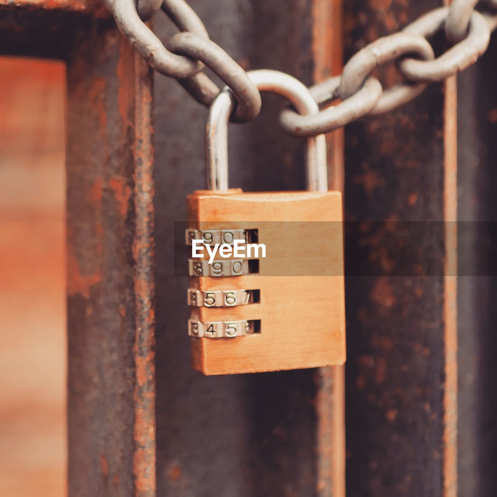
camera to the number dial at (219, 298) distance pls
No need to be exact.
Maybe 23 cm.
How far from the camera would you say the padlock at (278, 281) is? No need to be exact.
Estimated at 24 cm.
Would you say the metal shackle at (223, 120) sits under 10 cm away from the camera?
no
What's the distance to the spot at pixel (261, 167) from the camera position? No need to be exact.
Looks like 26 cm.
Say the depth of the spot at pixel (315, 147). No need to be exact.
25 cm, roughly.
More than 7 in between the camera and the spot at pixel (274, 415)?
yes
